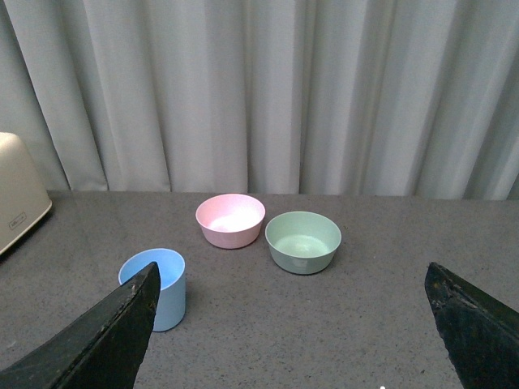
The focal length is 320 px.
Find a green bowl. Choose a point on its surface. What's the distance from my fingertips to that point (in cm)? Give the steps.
Where the fingertips would meet: pixel (285, 271), depth ≈ 10.0 cm
Green bowl: pixel (303, 239), depth ≈ 56.3 cm
Forward = object depth − fingertip depth = 56.3 − 10.0 = 46.3 cm
Right of the fingertips ≈ 6.8 cm
Down from the fingertips ≈ 4.9 cm
Total distance = √(forward² + right² + down²) = √(46.3² + 6.8² + 4.9²) = 47.1 cm
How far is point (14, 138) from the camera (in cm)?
54.8
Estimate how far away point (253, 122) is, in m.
0.667
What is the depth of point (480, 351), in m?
0.078
